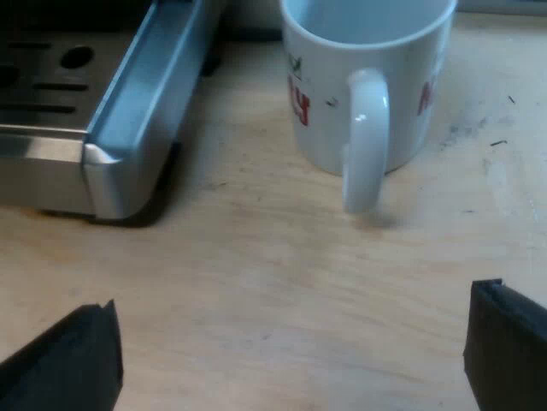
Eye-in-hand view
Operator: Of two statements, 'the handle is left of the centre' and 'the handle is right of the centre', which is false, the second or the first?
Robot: The first
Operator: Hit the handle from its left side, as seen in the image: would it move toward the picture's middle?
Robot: No
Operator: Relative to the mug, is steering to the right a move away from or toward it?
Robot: Toward
